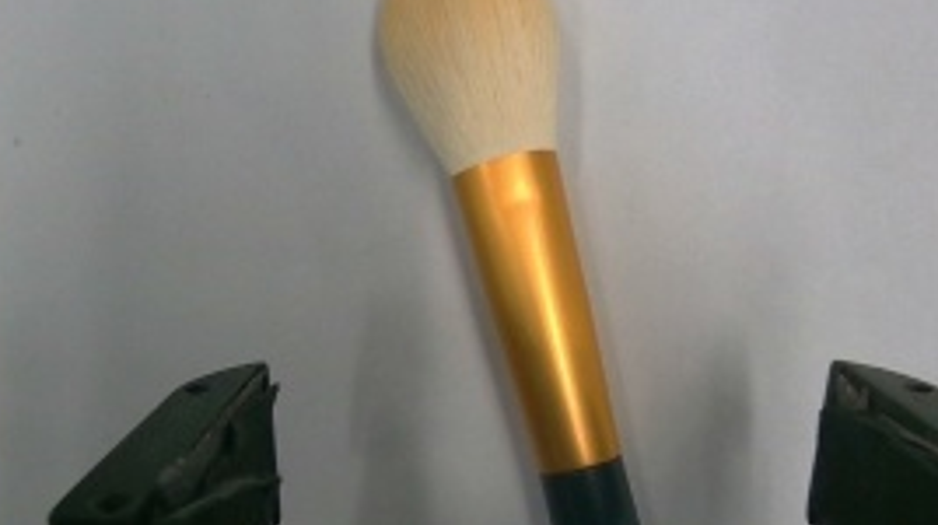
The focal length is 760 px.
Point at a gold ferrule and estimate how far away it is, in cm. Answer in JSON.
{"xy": [509, 190], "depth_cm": 11.3}
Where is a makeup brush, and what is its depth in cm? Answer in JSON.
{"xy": [467, 29], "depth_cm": 11.3}
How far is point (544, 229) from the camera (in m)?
0.113
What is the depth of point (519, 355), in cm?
11.4
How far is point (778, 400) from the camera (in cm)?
12.2
